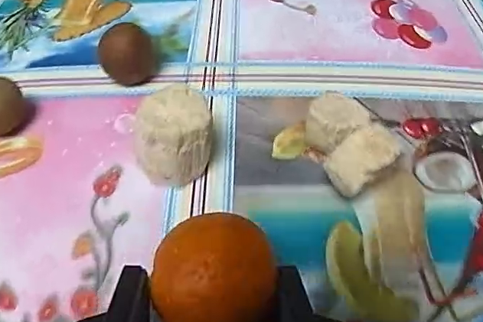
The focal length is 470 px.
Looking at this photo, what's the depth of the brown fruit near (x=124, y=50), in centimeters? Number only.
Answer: 17.8
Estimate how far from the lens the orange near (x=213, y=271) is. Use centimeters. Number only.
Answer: 10.2
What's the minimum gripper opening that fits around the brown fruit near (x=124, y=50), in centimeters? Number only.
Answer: 2.2
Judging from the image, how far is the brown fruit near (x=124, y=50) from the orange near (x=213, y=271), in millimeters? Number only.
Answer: 106
